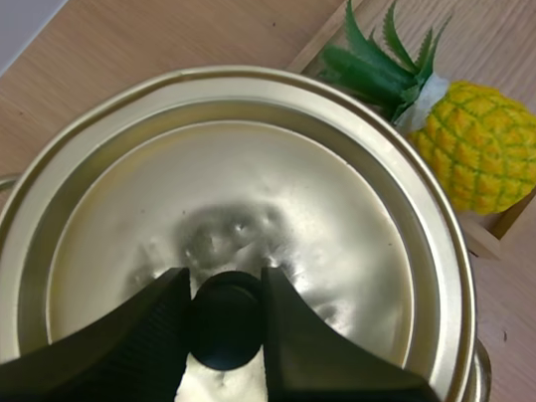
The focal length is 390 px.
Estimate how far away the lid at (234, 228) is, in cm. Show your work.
Physical size ≈ 15.8 cm
Edges: (8, 204), (466, 253)
Size in pixels = √((466 - 8)² + (253 - 204)²) = 461 px
Distance from the camera = focal length · physical size / size in pixels = 390 · 15.8 / 461 = 13.4 cm
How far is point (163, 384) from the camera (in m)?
0.101
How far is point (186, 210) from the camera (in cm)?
14.5
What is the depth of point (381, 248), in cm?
14.3
